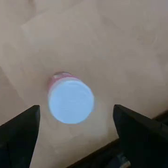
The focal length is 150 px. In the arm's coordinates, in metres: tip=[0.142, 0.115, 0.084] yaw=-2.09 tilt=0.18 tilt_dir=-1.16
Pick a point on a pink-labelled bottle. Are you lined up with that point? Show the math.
Pink-labelled bottle: at (70, 99)
Where the gripper would land: (71, 101)
Offset right in the image: about -0.001 m
Offset up in the image: about 0.002 m
Image right, in the arm's axes = (cos(yaw), sin(yaw)) = (cos(-2.09), sin(-2.09)) = (-0.496, -0.868)
Image up, in the arm's axes = (-sin(yaw), cos(yaw)) = (0.868, -0.496)
Move = offset right * image right + offset up * image up = -0.001 * (-0.496, -0.868) + 0.002 * (0.868, -0.496) = (0.002, 0.000) m
Goal = tip + move = (0.142, 0.115) + (0.002, 0.000) = (0.144, 0.115) m
Length of the move = sqrt(0.002^2 + 0.000^2) = 0.002 m
Lined up (within 0.02 m)? 0.002 < 0.02, so yes
